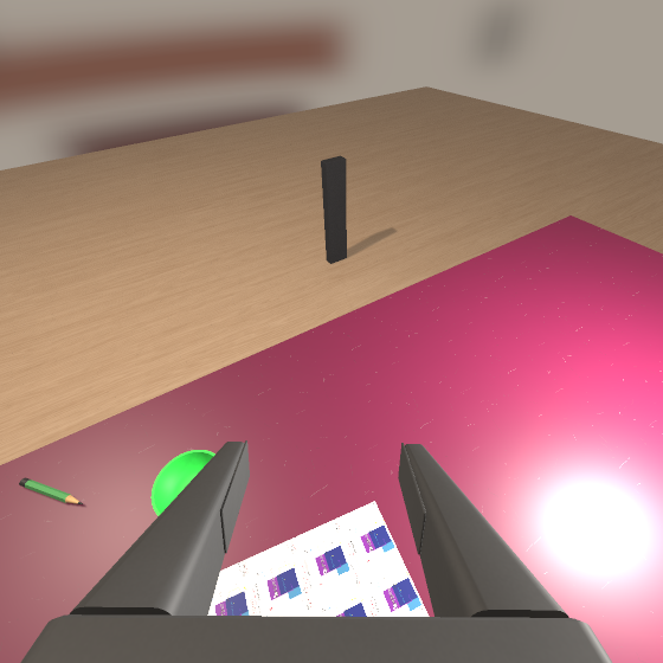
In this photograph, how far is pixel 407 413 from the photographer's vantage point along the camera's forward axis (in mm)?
476

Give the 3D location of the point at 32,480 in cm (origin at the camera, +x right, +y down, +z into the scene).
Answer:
(-36.8, 18.3, 43.1)

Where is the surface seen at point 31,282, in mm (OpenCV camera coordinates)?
(-1784, -292, 2079)

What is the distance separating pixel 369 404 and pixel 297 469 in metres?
0.131

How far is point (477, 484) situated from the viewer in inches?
16.01

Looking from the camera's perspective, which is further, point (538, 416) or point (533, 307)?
point (533, 307)

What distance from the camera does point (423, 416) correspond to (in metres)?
0.472

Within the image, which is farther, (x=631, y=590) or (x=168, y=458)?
(x=168, y=458)

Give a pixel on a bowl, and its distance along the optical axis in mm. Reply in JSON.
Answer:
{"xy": [176, 477], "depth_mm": 417}

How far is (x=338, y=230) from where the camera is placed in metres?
1.961

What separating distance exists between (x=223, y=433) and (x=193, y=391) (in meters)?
0.092

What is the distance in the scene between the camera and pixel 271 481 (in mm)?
419

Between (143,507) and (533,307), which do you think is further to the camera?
(533,307)

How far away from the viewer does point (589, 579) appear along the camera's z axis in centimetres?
34.0

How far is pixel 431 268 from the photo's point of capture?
6.649 feet

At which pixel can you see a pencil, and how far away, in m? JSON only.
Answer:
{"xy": [49, 491], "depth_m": 0.411}

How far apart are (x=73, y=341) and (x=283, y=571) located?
1.832 meters

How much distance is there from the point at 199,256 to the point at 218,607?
7.023 ft

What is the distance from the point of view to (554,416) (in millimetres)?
465
